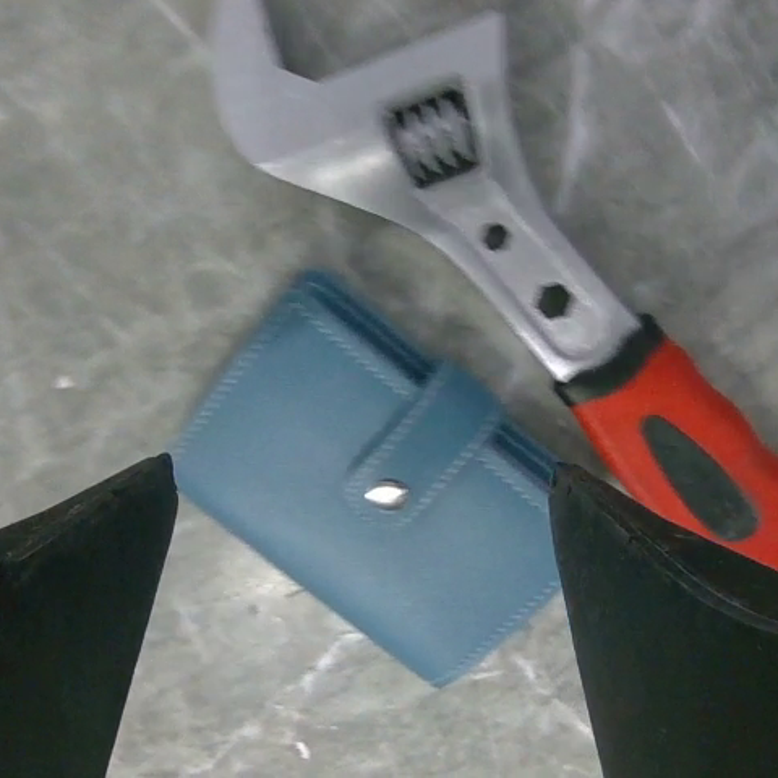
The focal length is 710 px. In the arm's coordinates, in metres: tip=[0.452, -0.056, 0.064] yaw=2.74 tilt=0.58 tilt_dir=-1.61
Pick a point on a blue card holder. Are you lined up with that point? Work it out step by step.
Blue card holder: at (350, 454)
Spot straight below the gripper: (389, 424)
Error right in the image ≈ -0.010 m
Error up in the image ≈ -0.010 m
Image right, in the arm's axes = (cos(yaw), sin(yaw)) = (cos(2.74), sin(2.74)) = (-0.920, 0.391)
Image up, in the arm's axes = (-sin(yaw), cos(yaw)) = (-0.391, -0.920)
Move = error right · image right + error up · image up = -0.010 · (-0.920, 0.391) + (-0.010) · (-0.391, -0.920) = (0.013, 0.005) m
Target = tip + move = (0.452, -0.056) + (0.013, 0.005) = (0.465, -0.051) m
Distance to move = √(0.013² + 0.005²) = 0.014 m
Lined up (within 0.02 m)? 0.014 < 0.02, so yes
